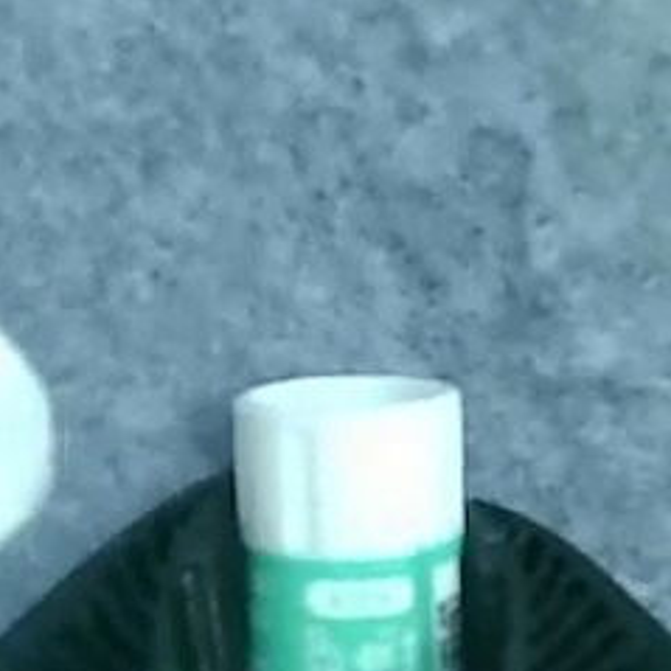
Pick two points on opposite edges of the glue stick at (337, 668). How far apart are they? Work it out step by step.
True size ≈ 1.8 cm
Endpoints: (250, 670), (457, 666)
Apparent size = sqrt((457 - 250)^2 + (670 - 666)^2) = 207 px
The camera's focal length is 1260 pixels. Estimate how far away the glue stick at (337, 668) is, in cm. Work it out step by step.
Distance = focal length * true size / apparent size = 1260 * 1.8 / 207 = 11.0 cm
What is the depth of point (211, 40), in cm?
11.7
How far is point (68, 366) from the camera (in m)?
0.119
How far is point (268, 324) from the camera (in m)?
0.119
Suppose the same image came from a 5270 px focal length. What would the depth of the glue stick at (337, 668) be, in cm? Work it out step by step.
Distance = focal length * true size / apparent size = 5270 * 1.8 / 207 = 45.8 cm
